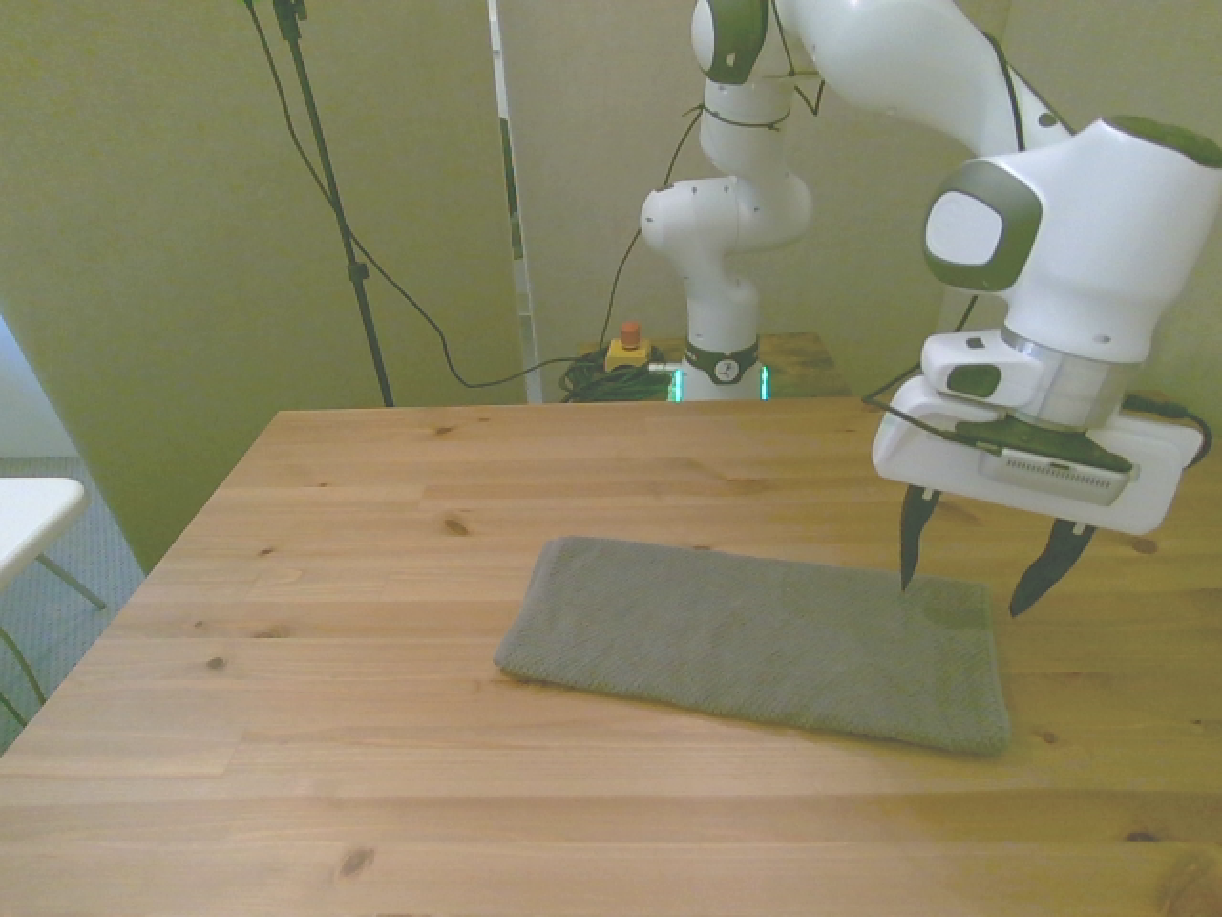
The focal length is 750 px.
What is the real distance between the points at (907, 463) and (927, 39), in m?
0.345
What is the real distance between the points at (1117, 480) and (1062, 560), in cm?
7.5
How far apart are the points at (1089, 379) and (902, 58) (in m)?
0.317
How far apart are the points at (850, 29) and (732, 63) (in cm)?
16.5
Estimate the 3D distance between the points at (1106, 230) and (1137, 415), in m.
0.143
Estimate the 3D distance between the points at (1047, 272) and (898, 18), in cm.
27.1
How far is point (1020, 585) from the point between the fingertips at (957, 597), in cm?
4.7
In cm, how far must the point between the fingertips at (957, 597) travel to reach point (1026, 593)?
5.0
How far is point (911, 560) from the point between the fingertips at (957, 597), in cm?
5.5
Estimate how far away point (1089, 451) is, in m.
0.517
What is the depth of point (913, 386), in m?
0.538
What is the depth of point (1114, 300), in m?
0.451
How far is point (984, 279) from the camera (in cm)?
51.0
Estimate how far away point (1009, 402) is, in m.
0.498
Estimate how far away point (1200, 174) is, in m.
0.419
